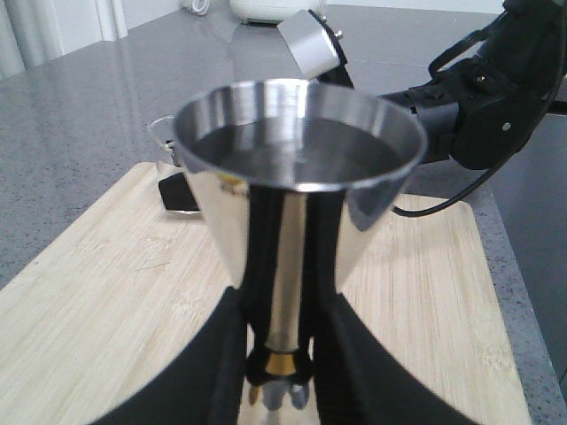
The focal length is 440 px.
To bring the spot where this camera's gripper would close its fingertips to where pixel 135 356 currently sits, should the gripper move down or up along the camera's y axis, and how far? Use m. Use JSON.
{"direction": "down", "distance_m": 0.047}

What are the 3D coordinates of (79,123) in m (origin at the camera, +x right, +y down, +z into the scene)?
(-0.232, -0.081, 0.499)

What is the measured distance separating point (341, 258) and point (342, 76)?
0.708 ft

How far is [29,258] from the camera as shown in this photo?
0.302 meters

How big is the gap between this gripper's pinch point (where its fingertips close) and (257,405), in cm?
9.0

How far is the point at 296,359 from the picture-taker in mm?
106

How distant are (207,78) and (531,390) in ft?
1.834

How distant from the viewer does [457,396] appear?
0.203 m

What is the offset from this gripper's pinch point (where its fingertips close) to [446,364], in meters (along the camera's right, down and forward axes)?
(0.081, 0.051, 0.101)

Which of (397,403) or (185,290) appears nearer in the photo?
(397,403)

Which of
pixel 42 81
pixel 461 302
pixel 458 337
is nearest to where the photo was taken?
pixel 458 337

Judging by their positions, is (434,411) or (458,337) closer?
(434,411)

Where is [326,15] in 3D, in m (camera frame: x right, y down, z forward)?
(0.105, -0.445, 1.090)

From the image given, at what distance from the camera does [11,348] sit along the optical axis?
21.9cm

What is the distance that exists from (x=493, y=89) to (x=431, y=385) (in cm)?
19.5

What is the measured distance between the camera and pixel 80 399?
0.647ft

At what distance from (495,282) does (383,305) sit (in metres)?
0.095

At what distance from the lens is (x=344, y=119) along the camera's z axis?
0.100 metres

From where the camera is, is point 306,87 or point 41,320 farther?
point 41,320

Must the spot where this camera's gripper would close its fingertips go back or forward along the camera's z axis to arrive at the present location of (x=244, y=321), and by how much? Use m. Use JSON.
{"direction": "back", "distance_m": 0.022}

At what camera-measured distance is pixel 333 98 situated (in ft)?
0.326

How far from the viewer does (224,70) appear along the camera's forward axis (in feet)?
2.250

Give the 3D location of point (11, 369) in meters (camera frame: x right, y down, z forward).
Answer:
(-0.129, 0.083, 0.209)

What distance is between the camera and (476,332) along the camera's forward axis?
0.769ft

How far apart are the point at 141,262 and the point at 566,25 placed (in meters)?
0.301

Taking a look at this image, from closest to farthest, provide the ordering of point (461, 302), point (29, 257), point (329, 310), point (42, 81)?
point (329, 310) → point (461, 302) → point (29, 257) → point (42, 81)

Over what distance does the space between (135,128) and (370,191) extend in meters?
0.464
